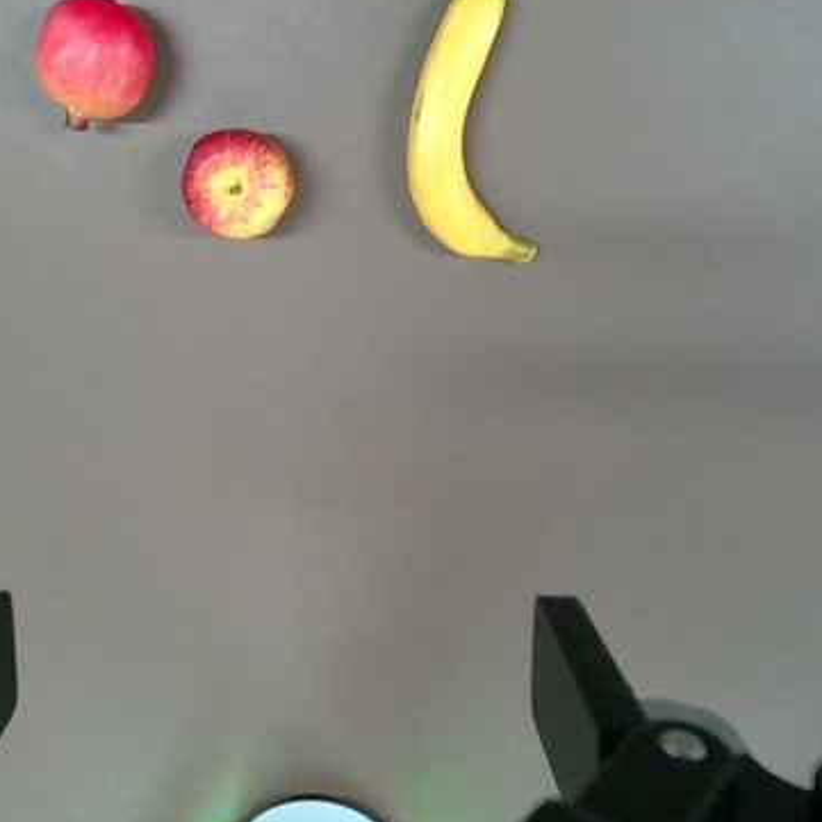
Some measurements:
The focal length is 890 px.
Q: The banana is fixed in place; which horizontal direction should the red-yellow apple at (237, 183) be shifted to reach it?
A: right
Q: is the red-yellow apple less than 30 mm across
Return a boolean.
A: False
